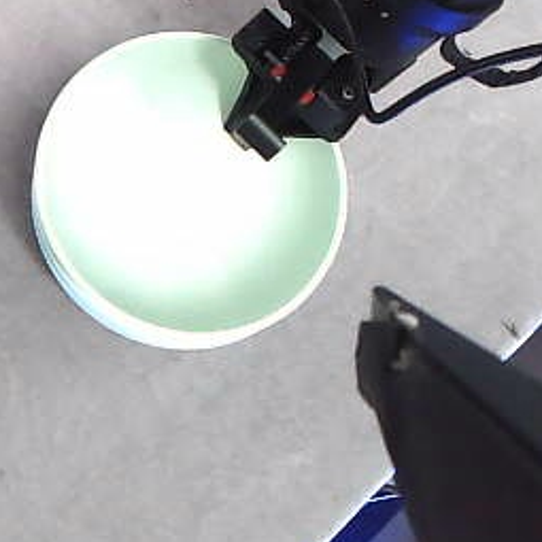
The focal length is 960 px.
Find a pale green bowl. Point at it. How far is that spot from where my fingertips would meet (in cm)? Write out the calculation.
Where the fingertips would meet: pixel (140, 323), depth ≈ 13.3 cm
Pale green bowl: pixel (190, 243), depth ≈ 47.2 cm
Ahead = object depth − fingertip depth = 47.2 − 13.3 = 33.9 cm
Right of the fingertips ≈ 2.4 cm
Down from the fingertips ≈ 2.9 cm
Distance = √(ahead² + right² + down²) = √(33.9² + 2.4² + 2.9²) = 34.1 cm
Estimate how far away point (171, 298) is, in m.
0.46
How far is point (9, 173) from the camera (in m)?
0.49
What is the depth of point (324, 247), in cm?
43.1
